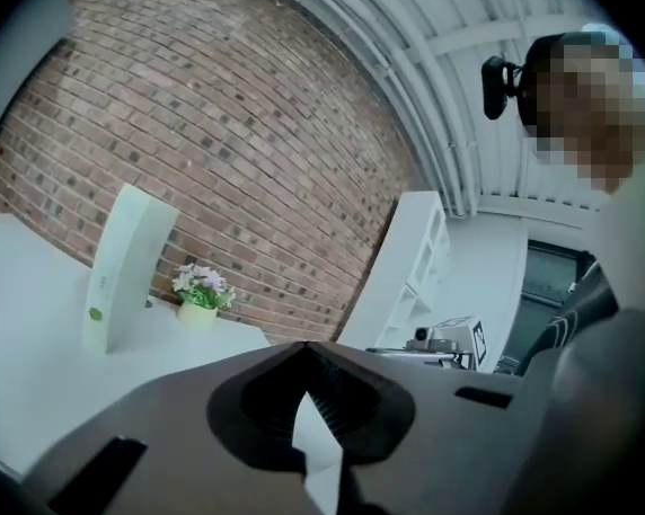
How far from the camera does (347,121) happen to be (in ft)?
2.749

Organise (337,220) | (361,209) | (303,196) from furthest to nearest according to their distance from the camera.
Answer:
(361,209) → (337,220) → (303,196)

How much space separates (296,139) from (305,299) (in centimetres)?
80.2

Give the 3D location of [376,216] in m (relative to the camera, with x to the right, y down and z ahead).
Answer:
(0.374, -0.282, 1.148)

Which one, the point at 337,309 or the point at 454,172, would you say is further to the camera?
the point at 454,172

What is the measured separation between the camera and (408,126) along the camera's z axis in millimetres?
1254

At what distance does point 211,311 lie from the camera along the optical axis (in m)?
0.476

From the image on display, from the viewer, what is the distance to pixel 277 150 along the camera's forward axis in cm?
64.3

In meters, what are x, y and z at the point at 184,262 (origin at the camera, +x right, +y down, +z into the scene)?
(-0.502, 0.017, 0.508)

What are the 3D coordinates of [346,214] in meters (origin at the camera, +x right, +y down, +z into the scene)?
(0.142, -0.249, 0.968)

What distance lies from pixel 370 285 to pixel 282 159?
0.878 meters

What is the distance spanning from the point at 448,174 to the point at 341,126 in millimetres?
1433

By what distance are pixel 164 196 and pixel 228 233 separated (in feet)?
0.895

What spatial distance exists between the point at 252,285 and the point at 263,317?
7.05 inches

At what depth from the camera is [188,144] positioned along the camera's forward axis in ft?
1.413

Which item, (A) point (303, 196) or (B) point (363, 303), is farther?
(B) point (363, 303)

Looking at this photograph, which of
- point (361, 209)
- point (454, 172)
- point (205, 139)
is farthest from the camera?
point (454, 172)

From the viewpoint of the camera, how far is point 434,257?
1.247m

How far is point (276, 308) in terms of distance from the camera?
79.8cm

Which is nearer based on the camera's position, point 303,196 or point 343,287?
point 303,196

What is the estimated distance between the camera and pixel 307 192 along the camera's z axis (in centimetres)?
77.8

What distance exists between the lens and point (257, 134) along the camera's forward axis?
57.4 centimetres

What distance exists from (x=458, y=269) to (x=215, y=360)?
7.590 feet
